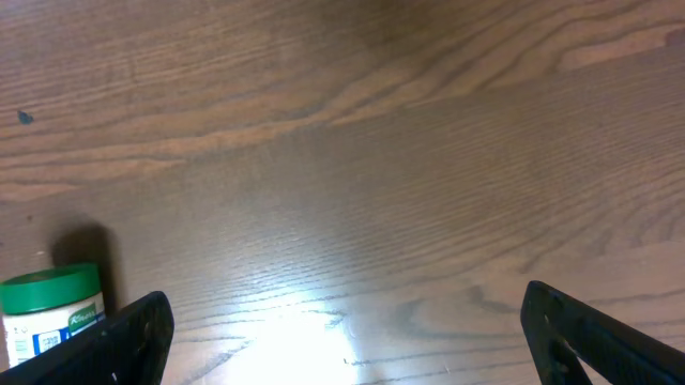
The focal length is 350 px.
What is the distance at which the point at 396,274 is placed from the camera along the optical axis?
33.3 cm

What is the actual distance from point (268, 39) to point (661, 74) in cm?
37.1

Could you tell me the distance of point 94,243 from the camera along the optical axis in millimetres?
333

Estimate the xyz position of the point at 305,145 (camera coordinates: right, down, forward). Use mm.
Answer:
(-32, -42, 328)

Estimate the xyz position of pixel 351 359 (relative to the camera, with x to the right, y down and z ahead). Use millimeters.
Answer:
(12, 165, 337)

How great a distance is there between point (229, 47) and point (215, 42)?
0.046 feet

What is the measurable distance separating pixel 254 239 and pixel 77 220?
17.2cm

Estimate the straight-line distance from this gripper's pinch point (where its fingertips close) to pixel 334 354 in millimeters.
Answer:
272

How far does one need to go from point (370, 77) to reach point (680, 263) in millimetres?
345

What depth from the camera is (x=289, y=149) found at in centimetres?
32.8

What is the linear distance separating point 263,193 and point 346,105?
113 millimetres

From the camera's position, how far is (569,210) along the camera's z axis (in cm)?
32.9

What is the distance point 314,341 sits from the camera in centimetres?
33.6

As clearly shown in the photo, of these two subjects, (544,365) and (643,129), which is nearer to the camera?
(544,365)

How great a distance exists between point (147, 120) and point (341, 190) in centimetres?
19.6

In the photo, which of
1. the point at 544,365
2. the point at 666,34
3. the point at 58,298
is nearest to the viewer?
the point at 544,365

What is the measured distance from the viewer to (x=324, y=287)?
13.14 inches

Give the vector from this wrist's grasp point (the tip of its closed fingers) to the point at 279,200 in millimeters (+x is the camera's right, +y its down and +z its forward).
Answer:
(-56, -26, 235)

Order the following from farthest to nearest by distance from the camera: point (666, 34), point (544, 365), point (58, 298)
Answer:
point (666, 34) → point (58, 298) → point (544, 365)

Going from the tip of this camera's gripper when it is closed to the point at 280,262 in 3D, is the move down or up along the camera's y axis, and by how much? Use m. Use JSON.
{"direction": "down", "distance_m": 0.034}

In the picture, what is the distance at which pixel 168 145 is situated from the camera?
328 mm

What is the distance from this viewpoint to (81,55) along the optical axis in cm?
32.5

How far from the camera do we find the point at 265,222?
1.086ft

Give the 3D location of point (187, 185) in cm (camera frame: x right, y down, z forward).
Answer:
(-14.4, -0.5, 33.0)

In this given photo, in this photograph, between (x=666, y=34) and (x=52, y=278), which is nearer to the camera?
(x=52, y=278)

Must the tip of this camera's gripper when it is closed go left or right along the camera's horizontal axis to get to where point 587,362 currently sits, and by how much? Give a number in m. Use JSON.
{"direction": "right", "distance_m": 0.052}

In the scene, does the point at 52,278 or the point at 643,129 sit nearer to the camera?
the point at 52,278
